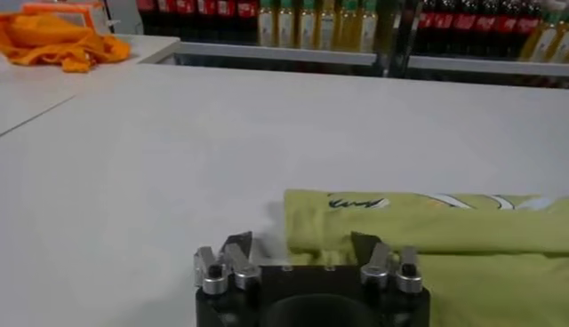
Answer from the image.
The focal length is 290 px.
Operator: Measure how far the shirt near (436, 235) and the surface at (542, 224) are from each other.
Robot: Approx. 10.0 cm.
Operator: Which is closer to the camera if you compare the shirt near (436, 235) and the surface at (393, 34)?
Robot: The shirt near (436, 235).
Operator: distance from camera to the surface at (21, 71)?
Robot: Approx. 53.5 cm.
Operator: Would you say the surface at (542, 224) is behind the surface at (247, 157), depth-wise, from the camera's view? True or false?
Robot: False.
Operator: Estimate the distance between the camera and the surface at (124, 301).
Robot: Approx. 18.5 cm.
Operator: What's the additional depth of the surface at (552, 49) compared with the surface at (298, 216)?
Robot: Approx. 79.6 cm.
